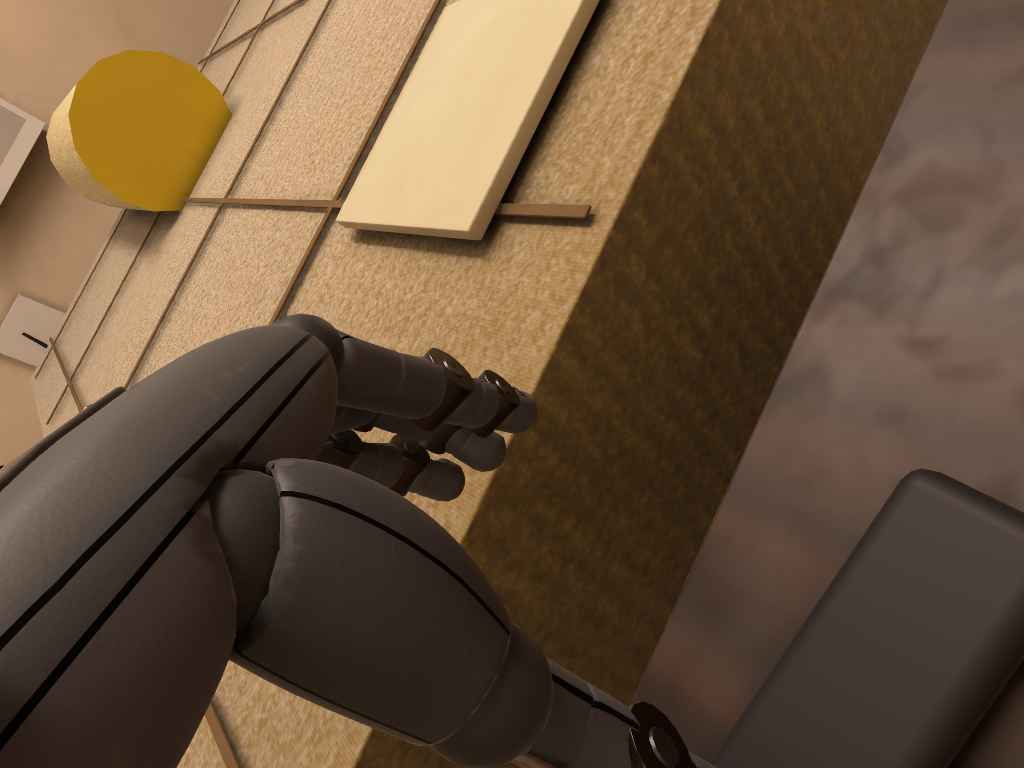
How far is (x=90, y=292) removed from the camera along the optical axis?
1.858 metres

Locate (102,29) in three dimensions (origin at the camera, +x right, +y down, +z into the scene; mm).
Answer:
(-1547, -1339, 2684)

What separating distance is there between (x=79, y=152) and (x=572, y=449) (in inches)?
50.43

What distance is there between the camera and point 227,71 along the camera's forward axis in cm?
170.8

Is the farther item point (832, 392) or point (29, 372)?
point (29, 372)

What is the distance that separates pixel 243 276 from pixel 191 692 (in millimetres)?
980

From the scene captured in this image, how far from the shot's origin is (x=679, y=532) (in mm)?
563

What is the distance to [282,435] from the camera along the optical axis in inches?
3.58

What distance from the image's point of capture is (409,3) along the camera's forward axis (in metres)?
0.926

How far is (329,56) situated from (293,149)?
18.0 centimetres

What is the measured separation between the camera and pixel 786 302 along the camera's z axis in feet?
1.908

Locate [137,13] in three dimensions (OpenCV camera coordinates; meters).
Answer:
(-1.442, -1.427, 2.738)

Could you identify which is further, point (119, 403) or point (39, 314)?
point (39, 314)

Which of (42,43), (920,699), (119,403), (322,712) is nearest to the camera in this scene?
(119,403)

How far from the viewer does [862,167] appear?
60.4 cm

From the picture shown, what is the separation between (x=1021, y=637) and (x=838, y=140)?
491mm

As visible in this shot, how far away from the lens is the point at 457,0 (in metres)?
0.807

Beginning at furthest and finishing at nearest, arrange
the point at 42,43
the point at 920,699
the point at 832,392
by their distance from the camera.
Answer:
the point at 42,43 > the point at 832,392 > the point at 920,699

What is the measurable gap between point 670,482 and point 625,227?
201 millimetres

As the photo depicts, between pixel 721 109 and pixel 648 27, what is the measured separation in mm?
86

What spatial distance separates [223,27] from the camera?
205.2 centimetres

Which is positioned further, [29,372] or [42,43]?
[29,372]

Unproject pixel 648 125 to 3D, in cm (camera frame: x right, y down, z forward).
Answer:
(9.0, -17.0, 46.8)
